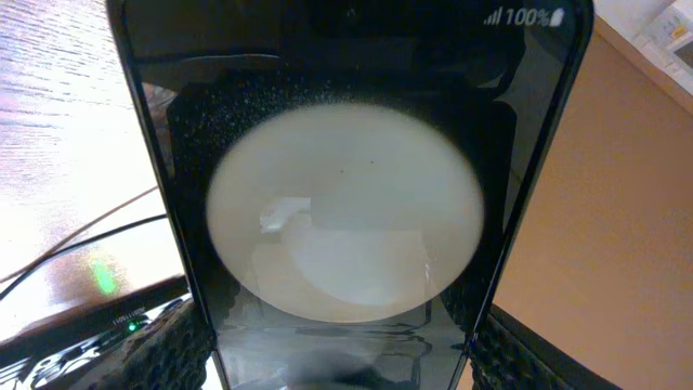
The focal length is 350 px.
How far into the scene is the spot at (237, 284), counting from the camera?
(A) 0.150 meters (B) 0.083 meters
-> B
How far into the scene is the spot at (110, 297), counting from the camera?
(A) 0.430 meters (B) 0.277 meters
-> A
How far into the scene is the flat black phone near (347, 217), counting from the camera?
(A) 0.073 meters (B) 0.044 meters (C) 0.123 meters
-> A
How far into the scene is the spot at (52, 321), counting from the camera?
(A) 0.381 meters (B) 0.259 meters (C) 0.559 meters (D) 0.177 meters
-> A
How far into the scene is the spot at (249, 271), counting from the camera?
(A) 0.080 meters (B) 0.037 meters
-> A
How far into the scene is the spot at (249, 74), counting from the camera?
(A) 0.060 meters (B) 0.125 meters
-> A
Calculate the distance from the flat black phone near (347, 217) to the spot at (249, 271).
(A) 0.043 meters (B) 0.070 meters (C) 0.027 meters
-> C
